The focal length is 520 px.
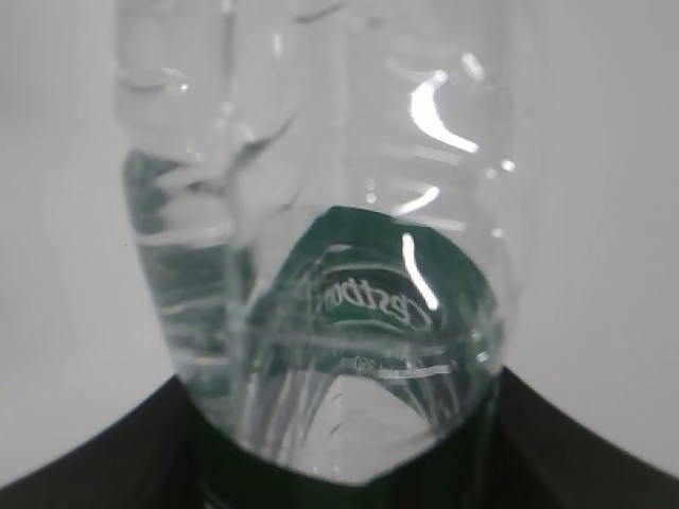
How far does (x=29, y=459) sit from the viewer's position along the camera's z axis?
0.727 ft

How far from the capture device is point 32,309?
0.22 metres

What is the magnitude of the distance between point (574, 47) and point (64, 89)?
0.26 meters

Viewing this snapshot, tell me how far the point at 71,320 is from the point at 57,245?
0.122 ft

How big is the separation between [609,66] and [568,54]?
23 mm

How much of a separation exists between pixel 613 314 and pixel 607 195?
2.50 inches

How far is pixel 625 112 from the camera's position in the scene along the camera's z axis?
0.28 meters

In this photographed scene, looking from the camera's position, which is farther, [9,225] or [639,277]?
[639,277]

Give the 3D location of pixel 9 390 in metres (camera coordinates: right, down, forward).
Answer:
(-0.134, 0.063, 0.212)

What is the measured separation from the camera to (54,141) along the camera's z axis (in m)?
0.23

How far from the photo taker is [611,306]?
11.02 inches

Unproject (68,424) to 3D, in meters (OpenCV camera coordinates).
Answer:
(-0.128, 0.089, 0.246)

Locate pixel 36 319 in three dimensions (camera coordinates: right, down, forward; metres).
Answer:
(-0.129, 0.036, 0.221)

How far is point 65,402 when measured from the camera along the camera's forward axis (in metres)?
0.24

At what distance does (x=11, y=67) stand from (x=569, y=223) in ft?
0.88

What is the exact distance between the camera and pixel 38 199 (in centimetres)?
22.0

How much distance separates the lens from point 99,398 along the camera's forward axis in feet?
0.88

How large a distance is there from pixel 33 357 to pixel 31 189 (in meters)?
0.07

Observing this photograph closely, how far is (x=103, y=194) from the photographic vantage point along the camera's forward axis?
261 mm
